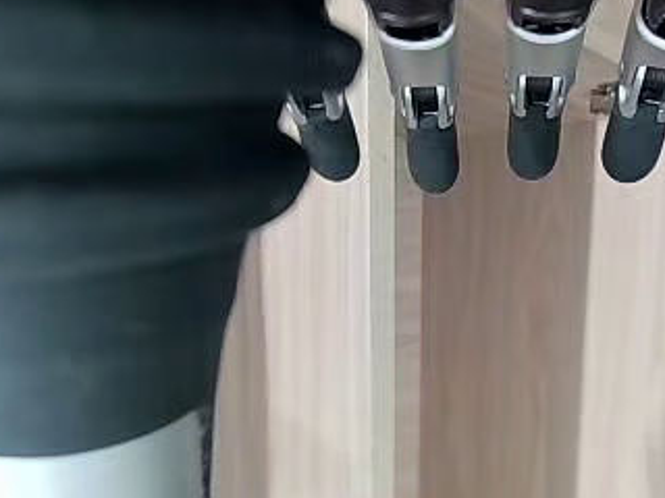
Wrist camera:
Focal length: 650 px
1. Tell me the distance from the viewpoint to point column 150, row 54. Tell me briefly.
1.9 inches.
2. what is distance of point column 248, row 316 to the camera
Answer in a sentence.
It's 16.6 inches away.
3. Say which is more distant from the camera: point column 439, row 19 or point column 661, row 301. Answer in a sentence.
Point column 661, row 301 is further.
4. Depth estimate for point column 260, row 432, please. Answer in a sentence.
I'd say 16.4 inches.
